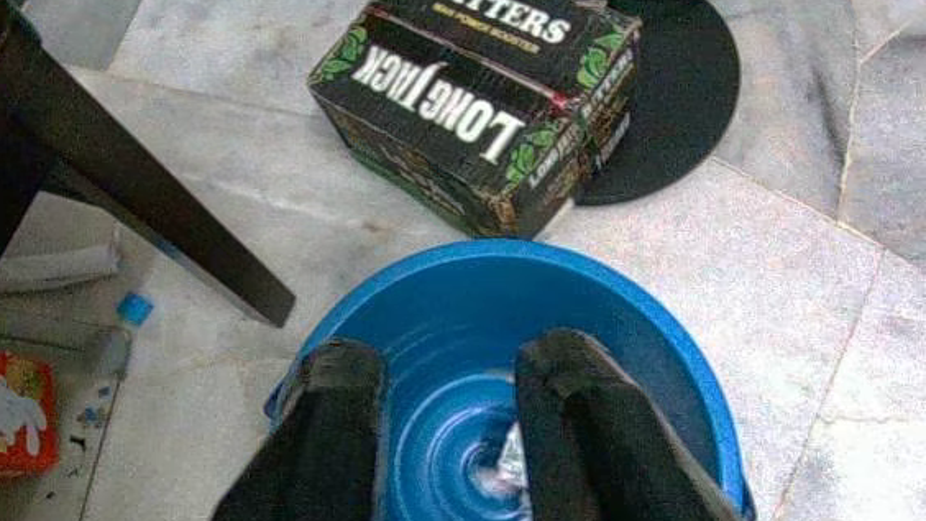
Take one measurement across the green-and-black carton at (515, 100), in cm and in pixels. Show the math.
Actual size ≈ 25.2 cm
Edge pixels: (370, 3), (603, 160)
Apparent size = √((603 − 370)² + (160 − 3)²) = 281 px
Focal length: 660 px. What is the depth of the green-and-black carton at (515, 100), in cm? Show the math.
Depth = focal length × actual size ÷ apparent size = 660 × 25.2 ÷ 281 = 59.2 cm
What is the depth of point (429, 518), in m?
0.601
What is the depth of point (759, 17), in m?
0.672
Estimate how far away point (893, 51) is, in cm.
64.6
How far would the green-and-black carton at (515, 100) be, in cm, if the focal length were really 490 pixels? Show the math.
Depth = focal length × actual size ÷ apparent size = 490 × 25.2 ÷ 281 = 43.9 cm
